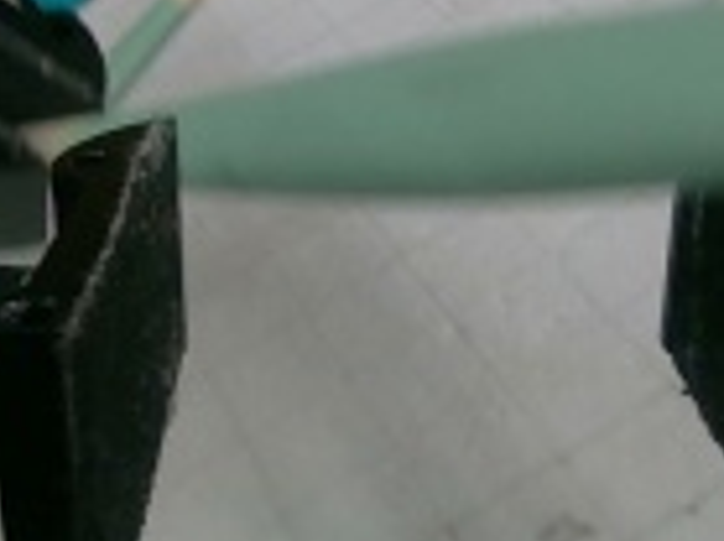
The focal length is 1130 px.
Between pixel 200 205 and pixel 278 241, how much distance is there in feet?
0.082

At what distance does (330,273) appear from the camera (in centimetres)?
24.3

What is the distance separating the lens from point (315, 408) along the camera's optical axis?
0.730 feet

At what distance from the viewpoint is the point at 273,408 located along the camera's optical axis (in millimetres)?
225

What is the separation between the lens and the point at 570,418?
206 mm

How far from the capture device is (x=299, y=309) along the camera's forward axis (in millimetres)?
239

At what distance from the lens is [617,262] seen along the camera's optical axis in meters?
0.224

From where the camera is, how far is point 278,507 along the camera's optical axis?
0.211 meters

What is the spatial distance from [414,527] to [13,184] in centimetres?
9.9

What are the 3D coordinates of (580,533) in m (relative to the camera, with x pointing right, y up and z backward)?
(0.036, -0.043, -0.193)

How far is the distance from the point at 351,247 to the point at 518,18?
0.252 ft

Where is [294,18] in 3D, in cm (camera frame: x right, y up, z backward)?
(-1.9, 6.9, -30.2)

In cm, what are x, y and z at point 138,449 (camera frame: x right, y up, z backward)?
(-1.7, -1.4, -8.8)

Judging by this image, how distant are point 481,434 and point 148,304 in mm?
127

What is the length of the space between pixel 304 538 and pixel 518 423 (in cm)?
4.3

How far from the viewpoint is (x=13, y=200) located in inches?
5.56

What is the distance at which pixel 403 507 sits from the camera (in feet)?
0.671

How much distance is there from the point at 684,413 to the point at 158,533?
3.85 inches
